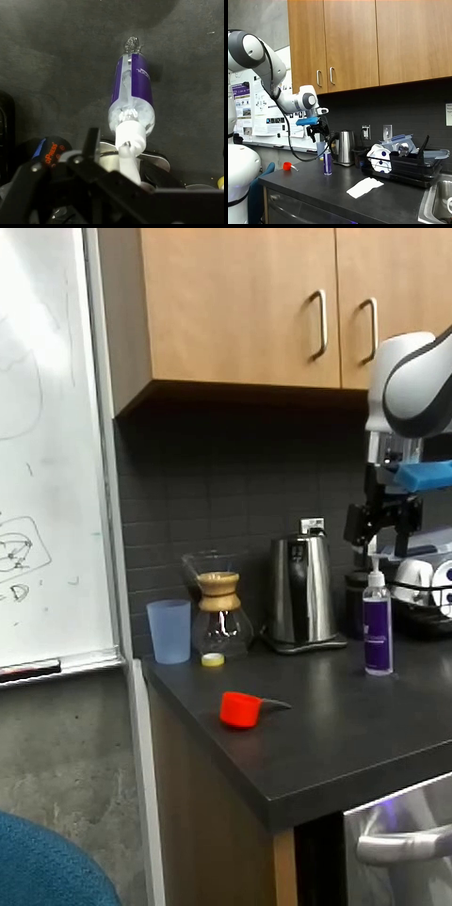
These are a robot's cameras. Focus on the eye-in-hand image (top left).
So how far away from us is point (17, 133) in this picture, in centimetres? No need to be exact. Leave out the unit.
45
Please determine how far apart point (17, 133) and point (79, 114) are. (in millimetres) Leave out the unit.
136
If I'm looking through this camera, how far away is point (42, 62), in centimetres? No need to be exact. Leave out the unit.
36
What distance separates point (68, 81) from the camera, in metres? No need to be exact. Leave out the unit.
0.37
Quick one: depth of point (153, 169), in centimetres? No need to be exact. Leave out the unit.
38
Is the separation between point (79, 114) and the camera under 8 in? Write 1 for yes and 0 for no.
0
